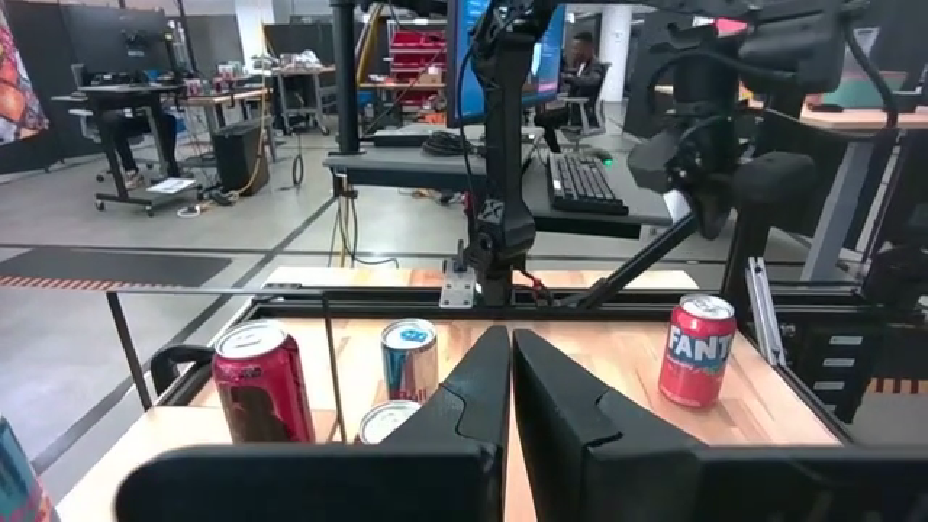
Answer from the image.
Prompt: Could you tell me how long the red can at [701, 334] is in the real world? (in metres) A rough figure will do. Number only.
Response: 0.13

